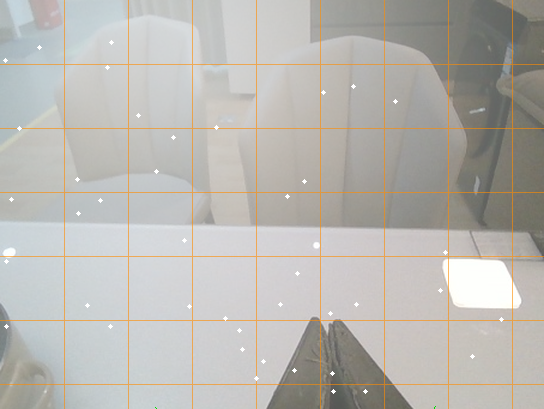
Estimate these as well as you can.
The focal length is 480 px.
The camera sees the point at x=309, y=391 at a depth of 3.0 inches.
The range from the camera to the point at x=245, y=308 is 25.0 inches.
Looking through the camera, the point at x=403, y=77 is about 39.4 inches away.
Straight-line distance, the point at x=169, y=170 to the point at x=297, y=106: 25.5 inches.
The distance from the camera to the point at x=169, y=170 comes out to 60.4 inches.
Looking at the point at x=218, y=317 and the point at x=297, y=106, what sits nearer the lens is the point at x=218, y=317.
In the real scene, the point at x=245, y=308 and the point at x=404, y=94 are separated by 24.0 inches, point to point.
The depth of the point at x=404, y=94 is 39.5 inches.
